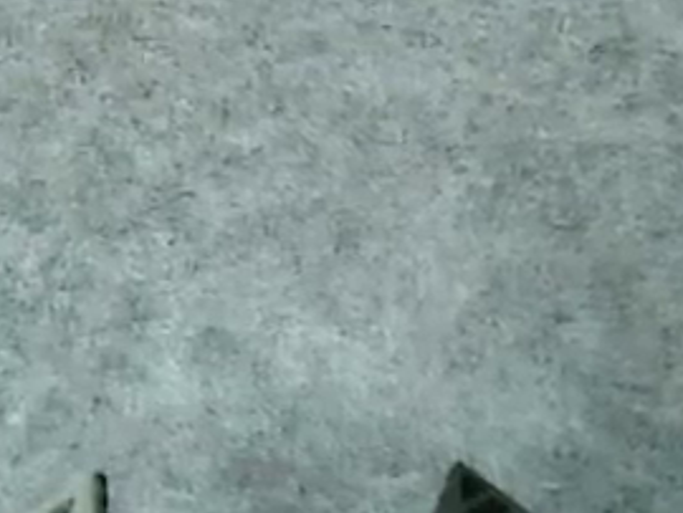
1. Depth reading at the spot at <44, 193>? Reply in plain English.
Relative to the camera, the spot at <44, 193> sits at a depth of 20.3cm.
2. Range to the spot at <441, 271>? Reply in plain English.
Looking through the camera, the spot at <441, 271> is about 20.1cm away.
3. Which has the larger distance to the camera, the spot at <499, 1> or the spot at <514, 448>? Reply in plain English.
Of the pair the spot at <499, 1> and the spot at <514, 448>, the one farther out is the spot at <499, 1>.
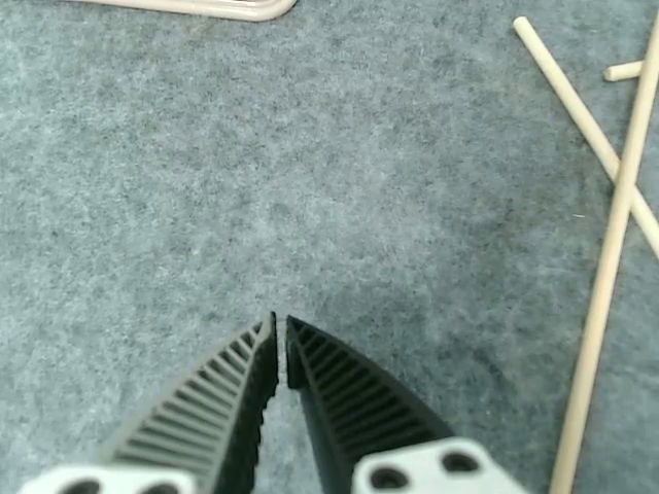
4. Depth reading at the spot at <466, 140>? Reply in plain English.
Relative to the camera, the spot at <466, 140> sits at a depth of 18.5cm.
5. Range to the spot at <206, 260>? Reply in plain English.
Looking through the camera, the spot at <206, 260> is about 17.8cm away.
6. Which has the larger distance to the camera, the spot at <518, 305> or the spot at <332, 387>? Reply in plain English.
Of the pair the spot at <518, 305> and the spot at <332, 387>, the one farther out is the spot at <518, 305>.
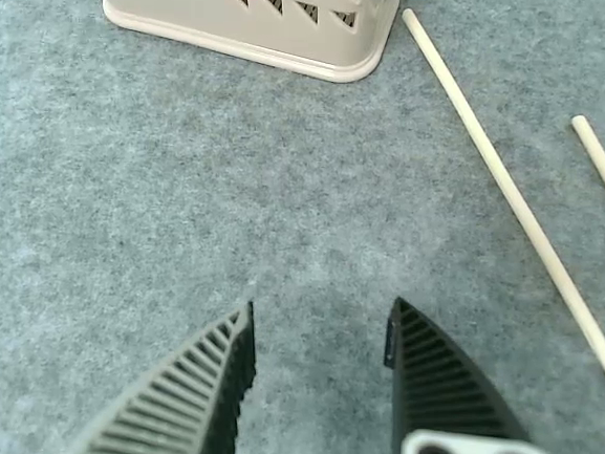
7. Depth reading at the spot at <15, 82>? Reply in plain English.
Relative to the camera, the spot at <15, 82> sits at a depth of 23.7cm.
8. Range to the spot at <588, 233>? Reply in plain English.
Looking through the camera, the spot at <588, 233> is about 19.6cm away.
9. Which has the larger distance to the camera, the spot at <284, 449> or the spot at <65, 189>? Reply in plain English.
Of the pair the spot at <284, 449> and the spot at <65, 189>, the one farther out is the spot at <65, 189>.
